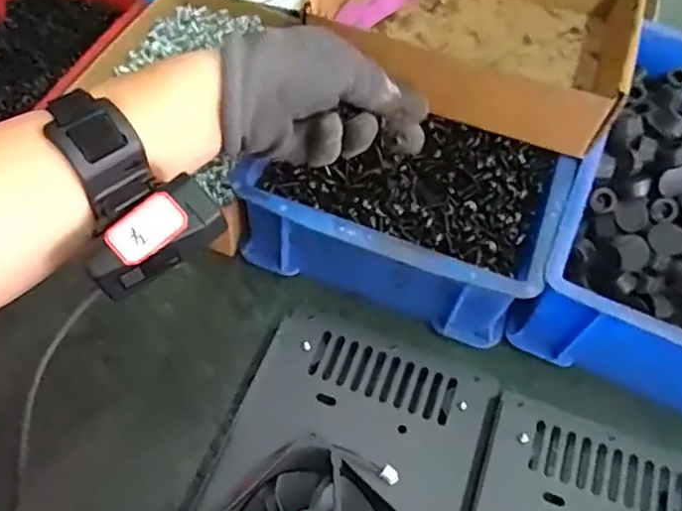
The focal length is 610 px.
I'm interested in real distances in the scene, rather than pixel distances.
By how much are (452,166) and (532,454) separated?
205 millimetres

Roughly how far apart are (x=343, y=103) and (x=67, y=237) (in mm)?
180

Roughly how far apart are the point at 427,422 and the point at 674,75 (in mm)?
370

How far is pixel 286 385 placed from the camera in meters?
0.391

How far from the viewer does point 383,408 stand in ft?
1.276

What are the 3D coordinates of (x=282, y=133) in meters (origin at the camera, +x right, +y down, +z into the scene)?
(-0.034, -0.069, 0.357)

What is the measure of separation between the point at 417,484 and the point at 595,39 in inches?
15.11

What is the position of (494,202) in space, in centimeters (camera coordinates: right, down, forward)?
(10.5, -3.4, 42.9)

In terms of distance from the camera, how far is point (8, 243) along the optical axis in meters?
0.274

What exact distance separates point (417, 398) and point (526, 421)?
0.072 meters

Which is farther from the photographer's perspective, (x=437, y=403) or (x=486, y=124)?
(x=486, y=124)

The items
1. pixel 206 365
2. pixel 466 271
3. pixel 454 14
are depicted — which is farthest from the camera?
pixel 454 14

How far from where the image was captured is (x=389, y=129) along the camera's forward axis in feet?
1.330

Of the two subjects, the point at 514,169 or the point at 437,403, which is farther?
the point at 514,169

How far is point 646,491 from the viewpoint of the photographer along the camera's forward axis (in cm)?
37.7

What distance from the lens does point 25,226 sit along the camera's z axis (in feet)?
0.913

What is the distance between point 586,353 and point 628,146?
15.5cm

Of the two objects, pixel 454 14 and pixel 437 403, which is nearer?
pixel 437 403

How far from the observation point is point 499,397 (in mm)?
402

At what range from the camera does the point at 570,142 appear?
0.431 metres

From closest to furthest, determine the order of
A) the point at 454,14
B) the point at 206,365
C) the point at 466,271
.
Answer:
the point at 466,271 < the point at 206,365 < the point at 454,14

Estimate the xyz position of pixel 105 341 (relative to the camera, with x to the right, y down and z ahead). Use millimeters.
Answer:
(-162, 61, 411)

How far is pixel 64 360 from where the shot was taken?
40.0 centimetres
